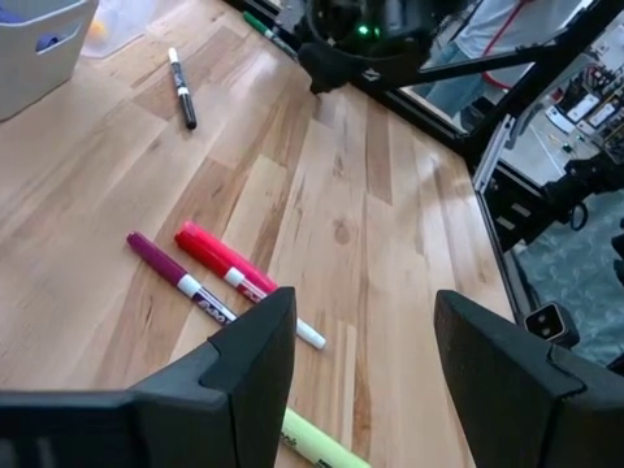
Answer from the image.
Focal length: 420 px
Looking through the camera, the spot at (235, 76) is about 55.8 centimetres away.
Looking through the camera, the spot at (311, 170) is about 50.1 centimetres away.
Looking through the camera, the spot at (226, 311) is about 30.2 centimetres away.
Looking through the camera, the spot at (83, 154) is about 33.8 centimetres away.
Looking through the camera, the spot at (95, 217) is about 30.6 centimetres away.
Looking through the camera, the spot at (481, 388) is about 7.9 centimetres away.
